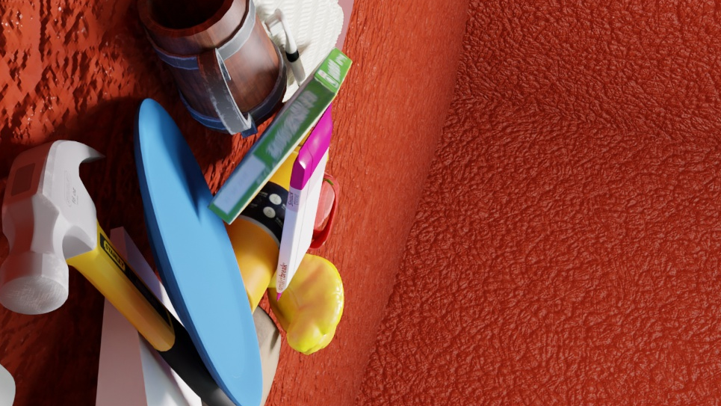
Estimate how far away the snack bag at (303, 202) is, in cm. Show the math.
Opposite edges: (317, 123), (285, 289)
Real span ≈ 15.0 cm
Span in pixels = √((317 − 285)² + (289 − 123)²) = 169 px
Focal length ≈ 690 px
Depth = focal length × real span ÷ span in pixels = 690 × 15.0 ÷ 169 = 61.2 cm
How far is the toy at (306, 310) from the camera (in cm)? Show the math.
Opposite edges: (306, 253), (306, 354)
Real span ≈ 12.0 cm
Span in pixels = 354 − 253 = 101 px
Depth = focal length × real span ÷ span in pixels = 690 × 12.0 ÷ 101 = 82.0 cm
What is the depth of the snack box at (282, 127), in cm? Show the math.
Opposite edges: (348, 57), (218, 216)
Real span ≈ 17.1 cm
Span in pixels = √((348 − 218)² + (216 − 57)²) = 205 px
Depth = focal length × real span ÷ span in pixels = 690 × 17.1 ÷ 205 = 57.6 cm
